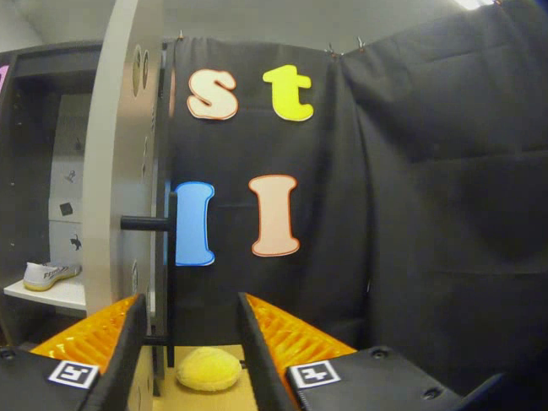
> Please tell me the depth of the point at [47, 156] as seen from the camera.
Roughly 0.552 metres.
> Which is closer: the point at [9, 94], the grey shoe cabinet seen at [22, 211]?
The point at [9, 94], it seems.
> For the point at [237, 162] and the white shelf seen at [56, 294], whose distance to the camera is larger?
The point at [237, 162] is the farther one.
